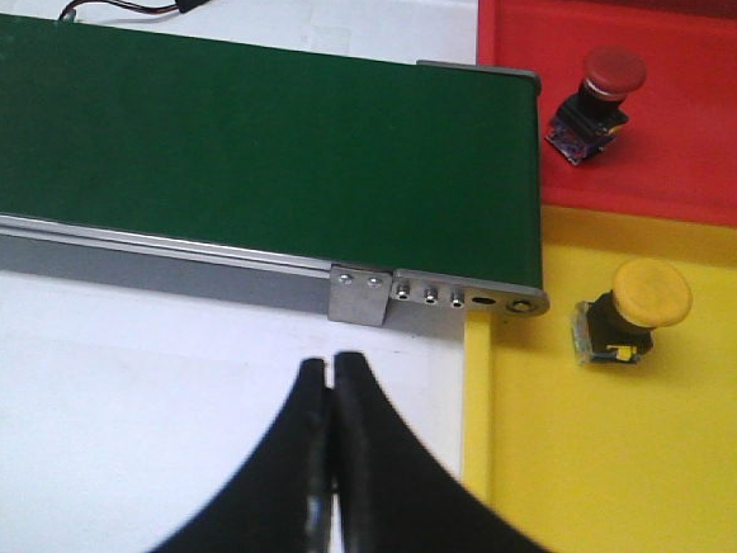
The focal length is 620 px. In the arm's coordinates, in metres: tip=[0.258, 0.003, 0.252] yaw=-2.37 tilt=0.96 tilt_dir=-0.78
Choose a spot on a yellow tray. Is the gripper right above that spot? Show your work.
Yellow tray: at (594, 457)
Going straight down, the gripper lands: below the image
Gap right in the image ≈ 0.127 m
Gap up in the image ≈ 0.049 m
Image right, in the arm's axes = (cos(yaw), sin(yaw)) = (cos(-2.37), sin(-2.37)) = (-0.717, -0.697)
Image up, in the arm's axes = (-sin(yaw), cos(yaw)) = (0.697, -0.717)
Move = gap right · image right + gap up · image up = 0.127 · (-0.717, -0.697) + 0.049 · (0.697, -0.717) = (-0.057, -0.124) m
Target = tip + move = (0.258, 0.003) + (-0.057, -0.124) = (0.201, -0.121) m
Distance to move = √((-0.057)² + (-0.124)²) = 0.136 m
Lined up (within 0.02 m)? 0.136 ≥ 0.02, so no
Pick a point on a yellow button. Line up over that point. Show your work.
Yellow button: at (651, 292)
Going straight down, the gripper lands: below the image
Gap right in the image ≈ 0.151 m
Gap up in the image ≈ 0.108 m
Image right, in the arm's axes = (cos(yaw), sin(yaw)) = (cos(-2.37), sin(-2.37)) = (-0.717, -0.697)
Image up, in the arm's axes = (-sin(yaw), cos(yaw)) = (0.697, -0.717)
Move = gap right · image right + gap up · image up = 0.151 · (-0.717, -0.697) + 0.108 · (0.697, -0.717) = (-0.033, -0.183) m
Target = tip + move = (0.258, 0.003) + (-0.033, -0.183) = (0.225, -0.180) m
Distance to move = √((-0.033)² + (-0.183)²) = 0.186 m
Lined up before moving (within 0.02 m)? 0.186 ≥ 0.02, so no
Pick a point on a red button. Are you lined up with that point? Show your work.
Red button: at (614, 70)
Going straight down, the gripper lands: below the image
Gap right in the image ≈ 0.171 m
Gap up in the image ≈ 0.258 m
Image right, in the arm's axes = (cos(yaw), sin(yaw)) = (cos(-2.37), sin(-2.37)) = (-0.717, -0.697)
Image up, in the arm's axes = (-sin(yaw), cos(yaw)) = (0.697, -0.717)
Move = gap right · image right + gap up · image up = 0.171 · (-0.717, -0.697) + 0.258 · (0.697, -0.717) = (0.057, -0.304) m
Target = tip + move = (0.258, 0.003) + (0.057, -0.304) = (0.315, -0.301) m
Distance to move = √(0.057² + (-0.304)²) = 0.309 m
Lined up (within 0.02 m)? 0.309 ≥ 0.02, so no
